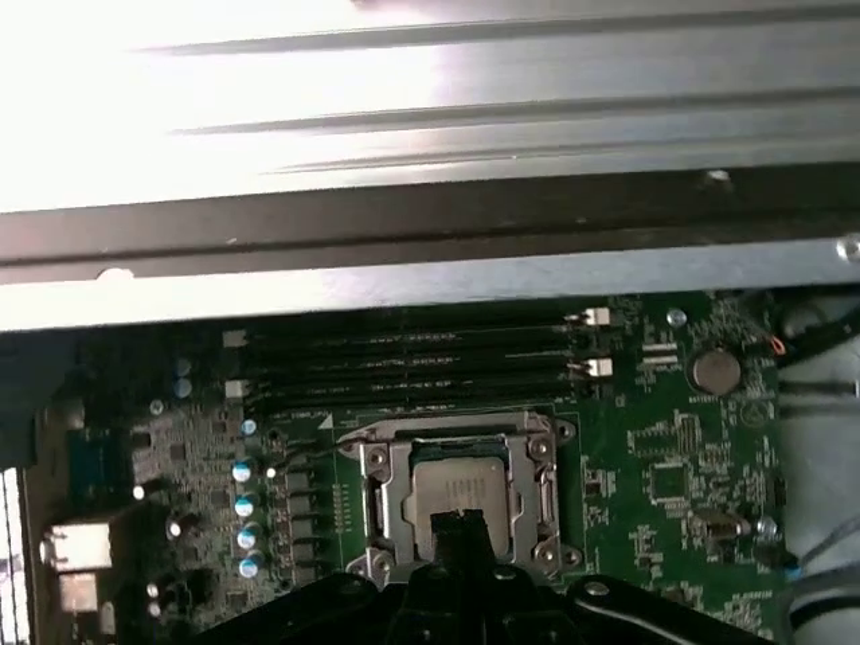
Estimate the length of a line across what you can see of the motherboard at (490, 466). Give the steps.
Real size ≈ 30.5 cm
Opposite edges: (71, 470), (779, 464)
Size in pixels = √((779 - 71)² + (470 - 464)²) = 708 px
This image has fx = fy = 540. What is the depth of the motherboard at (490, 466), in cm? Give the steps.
Distance = focal length × real size / size in pixels = 540 × 30.5 / 708 = 23.3 cm
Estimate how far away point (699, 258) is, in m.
0.08
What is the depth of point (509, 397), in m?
0.23
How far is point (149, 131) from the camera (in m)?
0.25
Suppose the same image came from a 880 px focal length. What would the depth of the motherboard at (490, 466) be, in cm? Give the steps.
Distance = focal length × real size / size in pixels = 880 × 30.5 / 708 = 37.9 cm
